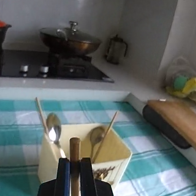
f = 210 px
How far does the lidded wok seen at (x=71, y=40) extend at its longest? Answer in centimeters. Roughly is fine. 29 cm
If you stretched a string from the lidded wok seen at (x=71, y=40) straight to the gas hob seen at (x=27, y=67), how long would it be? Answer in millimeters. 228 mm
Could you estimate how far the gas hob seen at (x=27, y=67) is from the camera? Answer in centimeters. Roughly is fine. 85 cm
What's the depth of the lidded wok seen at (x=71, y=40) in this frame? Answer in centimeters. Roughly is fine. 89 cm
